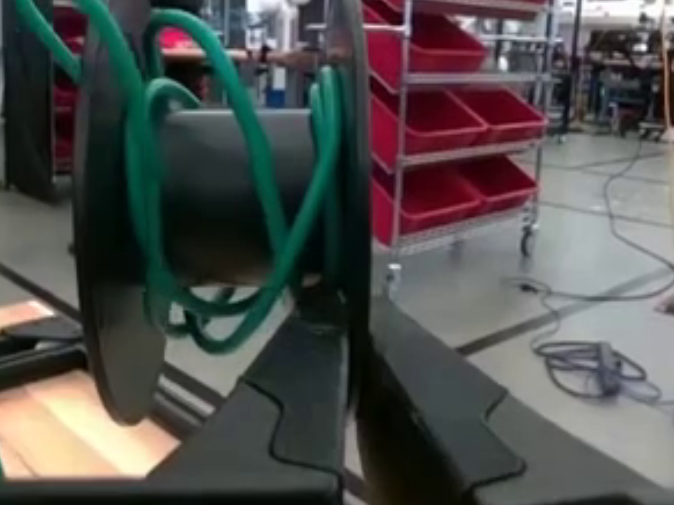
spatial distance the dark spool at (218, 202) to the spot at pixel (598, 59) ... 20.0 feet.
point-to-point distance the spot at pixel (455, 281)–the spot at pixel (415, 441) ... 11.3 feet.
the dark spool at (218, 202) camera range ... 0.4 feet.
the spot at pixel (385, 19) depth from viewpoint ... 9.8 feet.
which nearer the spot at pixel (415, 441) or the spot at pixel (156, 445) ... The spot at pixel (415, 441).
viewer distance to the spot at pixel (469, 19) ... 11.6 feet.
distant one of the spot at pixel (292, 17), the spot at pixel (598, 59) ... The spot at pixel (598, 59).
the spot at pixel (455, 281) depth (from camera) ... 11.4 feet.
